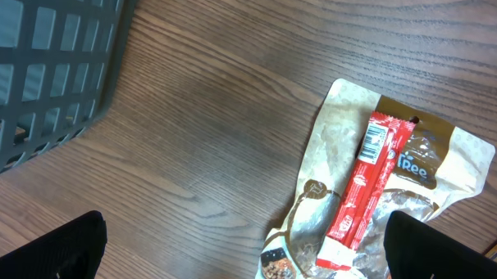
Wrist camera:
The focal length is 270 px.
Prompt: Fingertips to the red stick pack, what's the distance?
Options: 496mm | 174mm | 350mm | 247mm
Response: 174mm

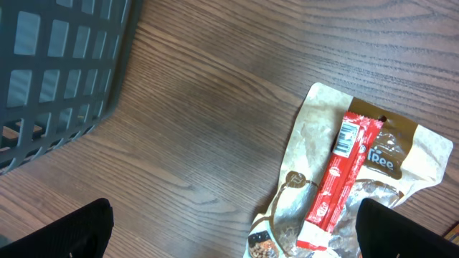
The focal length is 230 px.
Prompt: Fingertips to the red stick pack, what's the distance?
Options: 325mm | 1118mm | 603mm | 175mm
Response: 175mm

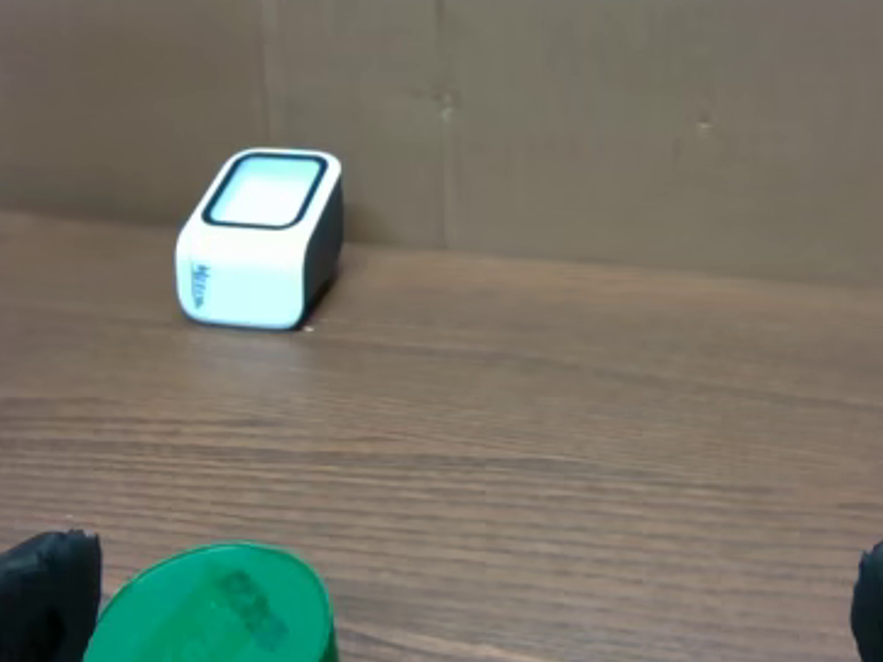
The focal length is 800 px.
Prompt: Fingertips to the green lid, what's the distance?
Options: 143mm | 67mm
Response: 143mm

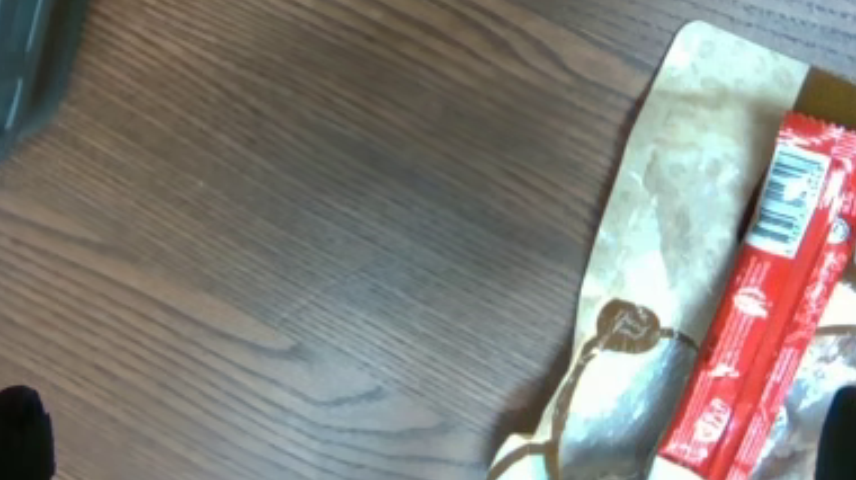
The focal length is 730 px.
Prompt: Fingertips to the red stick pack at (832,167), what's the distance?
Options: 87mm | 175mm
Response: 175mm

